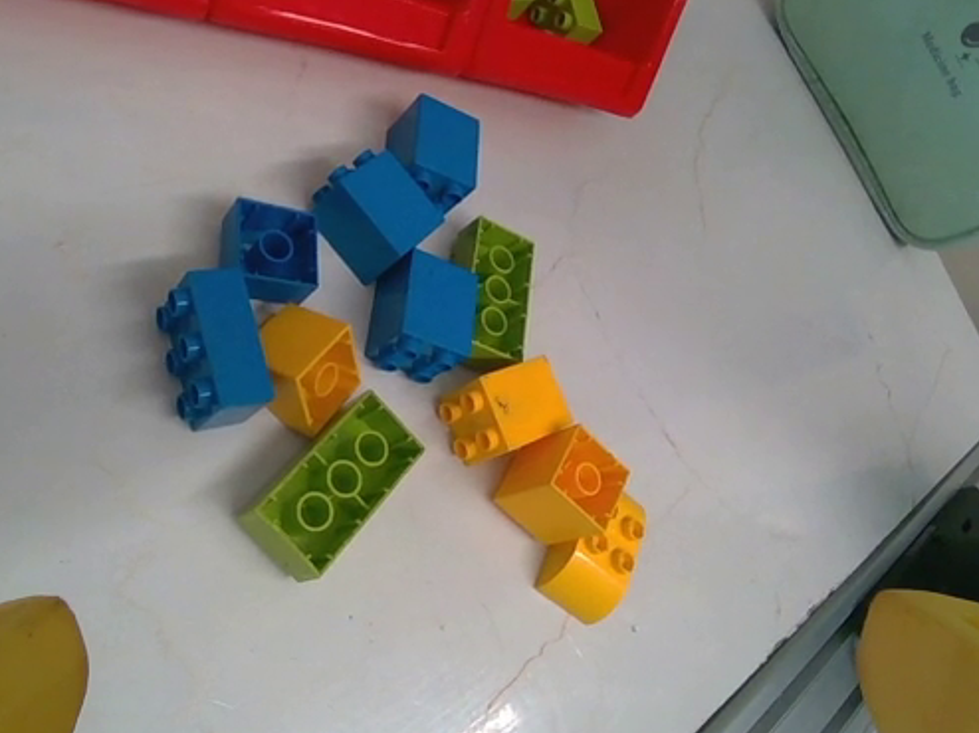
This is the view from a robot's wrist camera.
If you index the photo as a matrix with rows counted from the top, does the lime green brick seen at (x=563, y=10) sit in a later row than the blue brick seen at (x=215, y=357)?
no
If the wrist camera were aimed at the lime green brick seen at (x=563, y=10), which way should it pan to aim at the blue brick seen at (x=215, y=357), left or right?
left
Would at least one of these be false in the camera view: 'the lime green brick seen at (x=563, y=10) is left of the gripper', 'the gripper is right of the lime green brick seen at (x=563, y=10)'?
yes
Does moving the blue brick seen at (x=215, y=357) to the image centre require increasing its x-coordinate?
yes
